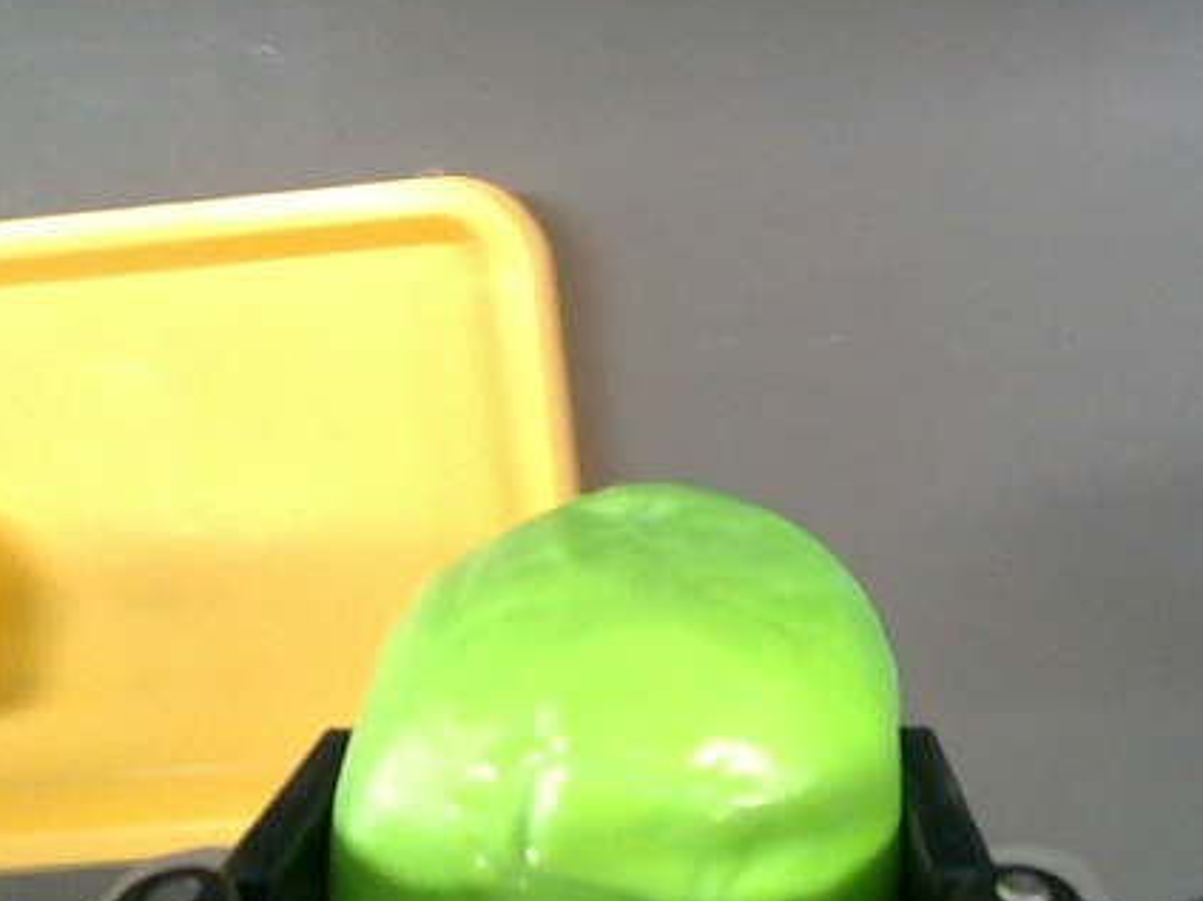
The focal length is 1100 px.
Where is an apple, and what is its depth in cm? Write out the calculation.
Location: (612, 794)
Edges: (339, 780), (900, 780)
Size in pixels = 900 - 339 = 561 px
Physical size ~ 6.8 cm
Depth = focal length * physical size / size in pixels = 1100 * 6.8 / 561 = 13.3 cm
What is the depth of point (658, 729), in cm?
12.4
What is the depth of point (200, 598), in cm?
46.1
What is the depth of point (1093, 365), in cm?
44.3
